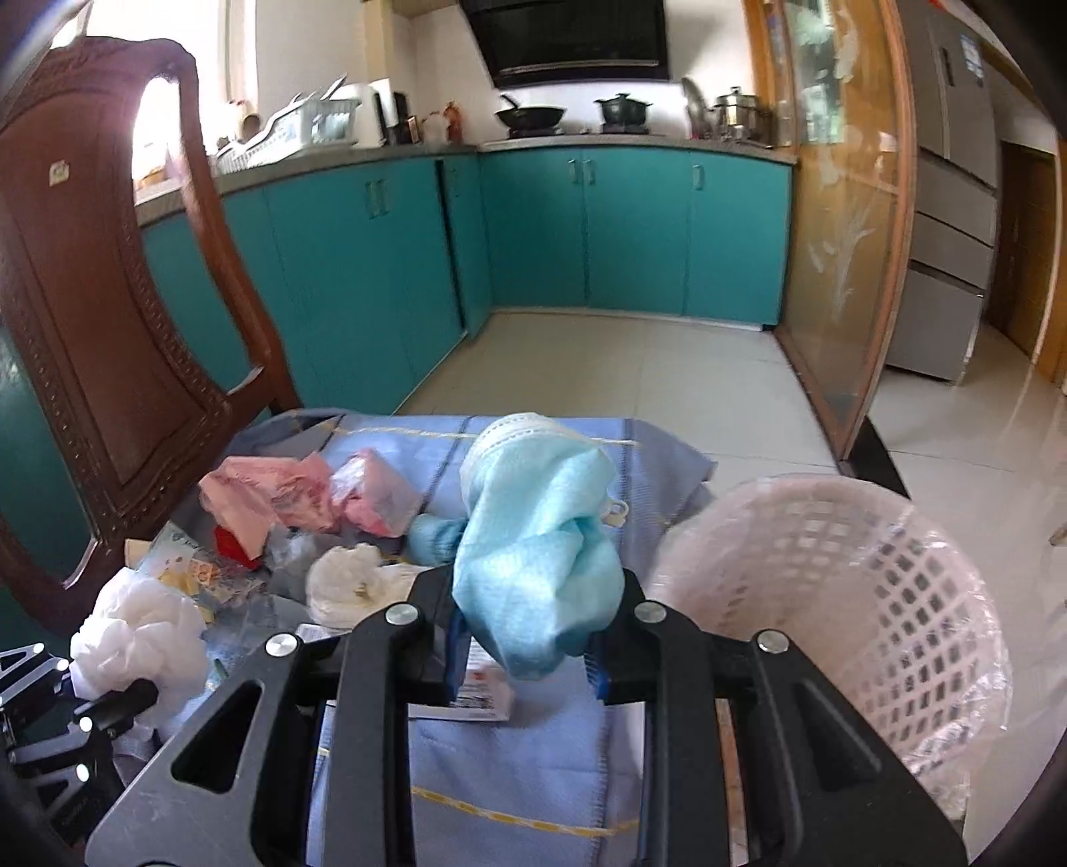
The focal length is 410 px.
grip width for the blue cloth near 539,570: 3.3 cm
closest between the blue cloth near 539,570 and the white plastic basket near 831,561: the blue cloth
